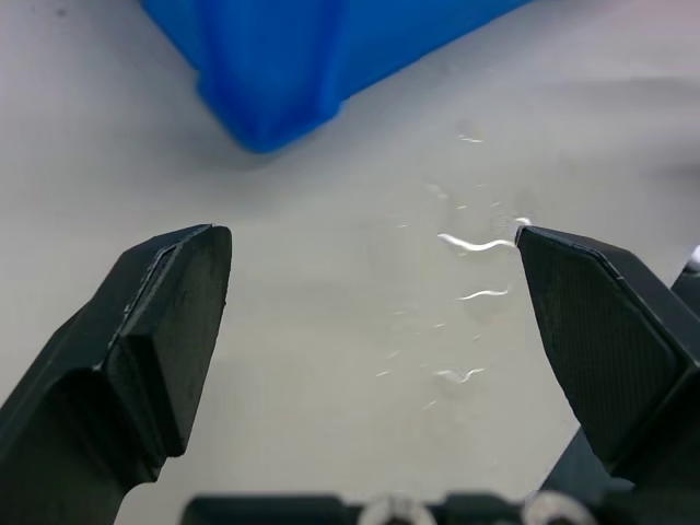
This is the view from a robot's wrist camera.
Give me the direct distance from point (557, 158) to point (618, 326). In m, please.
0.184 m

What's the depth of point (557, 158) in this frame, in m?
0.223 m

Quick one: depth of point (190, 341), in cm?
7.1 cm

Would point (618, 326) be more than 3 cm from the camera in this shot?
yes

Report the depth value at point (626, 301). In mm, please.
63 mm

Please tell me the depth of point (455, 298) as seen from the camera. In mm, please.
171 mm

